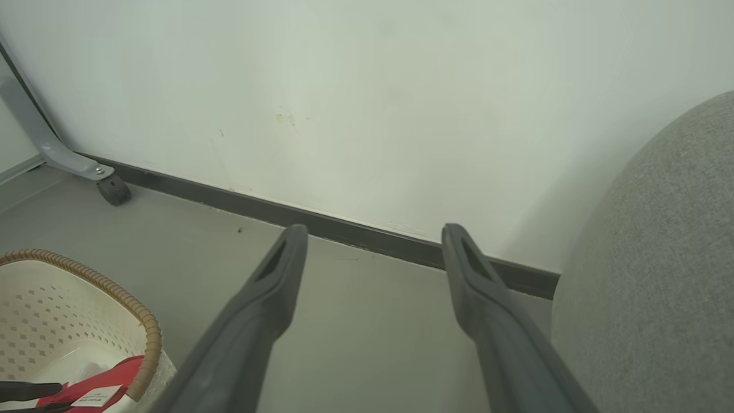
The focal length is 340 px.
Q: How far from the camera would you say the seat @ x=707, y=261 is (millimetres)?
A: roughly 134 millimeters
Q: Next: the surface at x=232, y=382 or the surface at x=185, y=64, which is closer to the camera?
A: the surface at x=232, y=382
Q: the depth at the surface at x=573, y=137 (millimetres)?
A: roughly 321 millimeters
